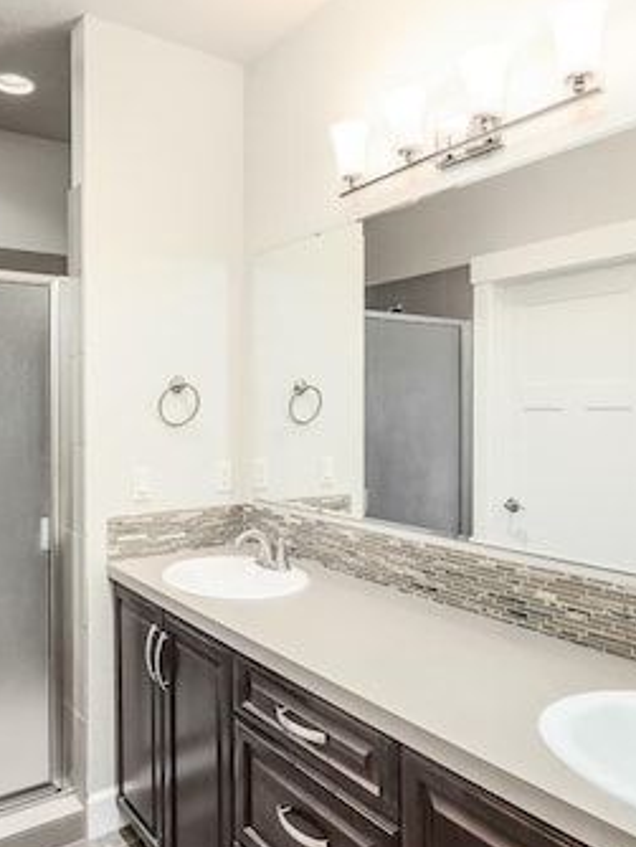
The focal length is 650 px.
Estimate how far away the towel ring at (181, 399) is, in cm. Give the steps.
Opposite edges: (177, 375), (177, 429)
Physical size: about 19.3 cm
Apparent size = 429 - 375 = 54 px
Depth = focal length * physical size / apparent size = 650 * 19.3 / 54 = 232.3 cm
